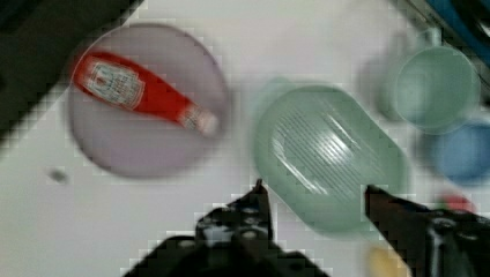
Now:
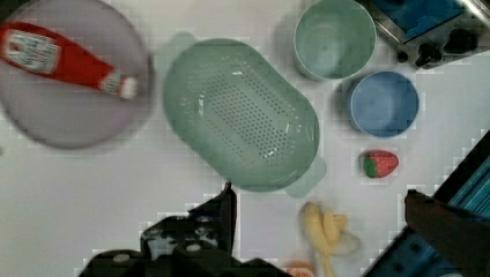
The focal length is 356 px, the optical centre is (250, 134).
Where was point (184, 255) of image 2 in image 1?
on the gripper
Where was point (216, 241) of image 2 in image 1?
on the gripper
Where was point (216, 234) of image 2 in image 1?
on the gripper
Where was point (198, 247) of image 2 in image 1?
on the gripper
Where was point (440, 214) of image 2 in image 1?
on the gripper
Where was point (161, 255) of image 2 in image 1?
on the gripper
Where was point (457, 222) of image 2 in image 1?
on the gripper
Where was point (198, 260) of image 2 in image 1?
on the gripper
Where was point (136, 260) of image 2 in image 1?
on the gripper
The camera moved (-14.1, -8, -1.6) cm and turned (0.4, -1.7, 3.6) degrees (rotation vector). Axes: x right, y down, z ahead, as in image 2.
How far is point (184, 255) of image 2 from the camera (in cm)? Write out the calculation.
Same point in image 1: it moves with the camera, so can't triangulate
Estimated depth: about 9.8 cm
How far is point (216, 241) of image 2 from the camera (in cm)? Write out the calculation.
Same point in image 1: it moves with the camera, so can't triangulate
Estimated depth: about 10.8 cm
